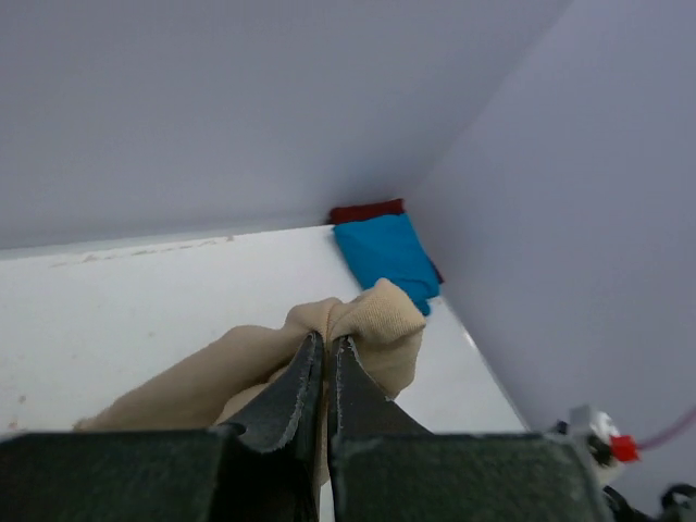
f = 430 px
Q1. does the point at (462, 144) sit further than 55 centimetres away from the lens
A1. yes

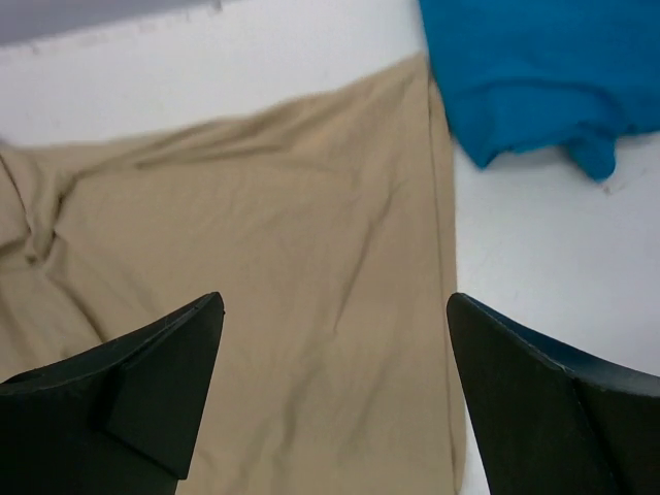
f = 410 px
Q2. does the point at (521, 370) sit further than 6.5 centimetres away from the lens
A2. yes

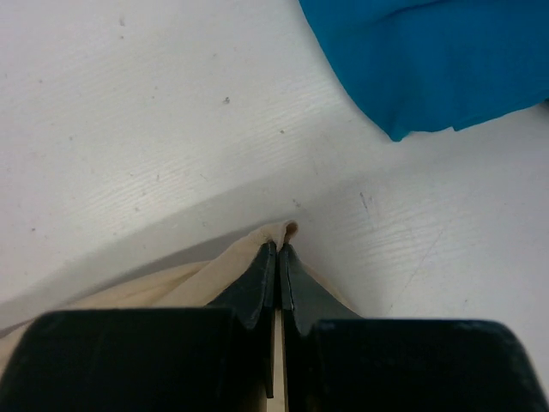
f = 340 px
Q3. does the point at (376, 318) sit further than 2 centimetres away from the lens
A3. yes

